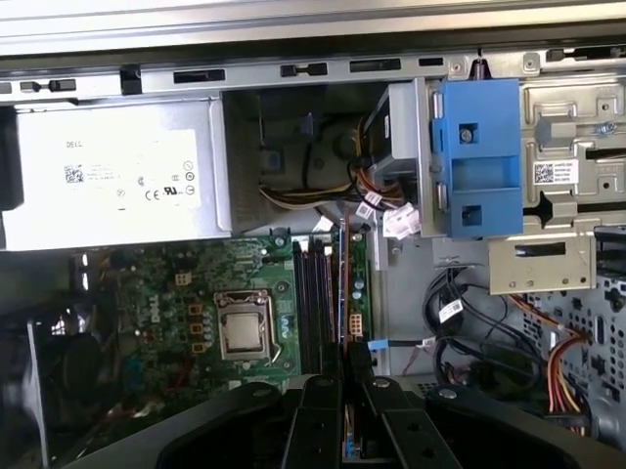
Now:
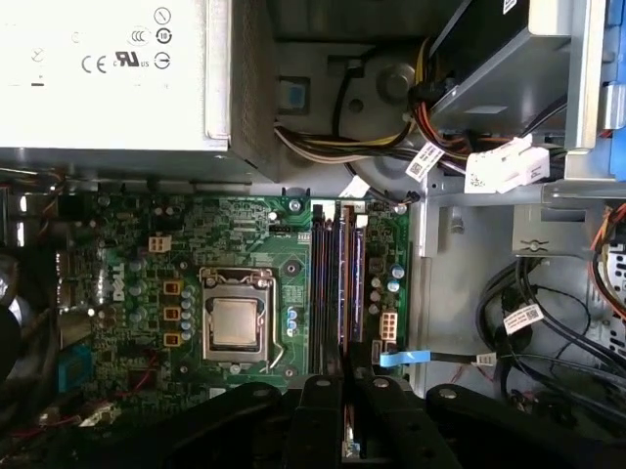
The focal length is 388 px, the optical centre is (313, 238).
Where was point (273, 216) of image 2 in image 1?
[264, 251]
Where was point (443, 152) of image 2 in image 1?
[381, 197]
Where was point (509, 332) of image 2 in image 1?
[442, 321]
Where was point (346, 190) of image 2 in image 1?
[317, 226]
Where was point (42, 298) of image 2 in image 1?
[109, 325]
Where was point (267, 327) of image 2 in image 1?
[267, 332]
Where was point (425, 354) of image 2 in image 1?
[384, 342]
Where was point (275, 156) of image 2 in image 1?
[262, 209]
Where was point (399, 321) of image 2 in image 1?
[364, 320]
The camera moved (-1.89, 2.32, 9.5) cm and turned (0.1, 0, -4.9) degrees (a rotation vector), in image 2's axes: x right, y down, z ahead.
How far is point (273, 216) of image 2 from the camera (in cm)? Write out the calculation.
Match in image 1: (264, 251)
Lens distortion: small
With the camera's turn undone = (264, 251) rotated by (-0.1, 0, 4.9) degrees = (263, 247)
Disparity in y = 247 - 216 = 31 px
Pixels from centre = 247 - 238 = 9 px
Depth = (focal length * move down - pixels from centre * move ahead) / disparity = (388 * 2.32 - 9 * 9.5) / 31 = (900.16 - 85.5) / 31 = 814.66 / 31 = 26.3 cm
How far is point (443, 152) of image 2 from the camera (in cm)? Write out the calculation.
Match in image 1: (381, 197)
Lens distortion: small
With the camera's turn undone = (381, 197) rotated by (-0.1, 0, 4.9) degrees = (384, 204)
Disparity in x = 384 - 443 = -59 px
Pixels from centre = 384 - 313 = 71 px
Depth = (focal length * move right - pixels from centre * move ahead) / disparity = (388 * (-1.89) - 71 * 9.5) / (-59) = (-733.32 - 674.5) / (-59) = -1407.82 / (-59) = 23.9 cm
